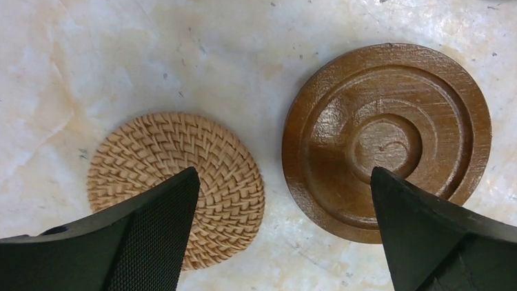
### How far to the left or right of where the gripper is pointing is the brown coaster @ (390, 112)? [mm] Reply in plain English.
About 54 mm to the right, I think.

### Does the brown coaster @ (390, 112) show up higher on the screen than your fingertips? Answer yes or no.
Yes.

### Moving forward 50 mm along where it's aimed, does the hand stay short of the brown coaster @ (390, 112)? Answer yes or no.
No.

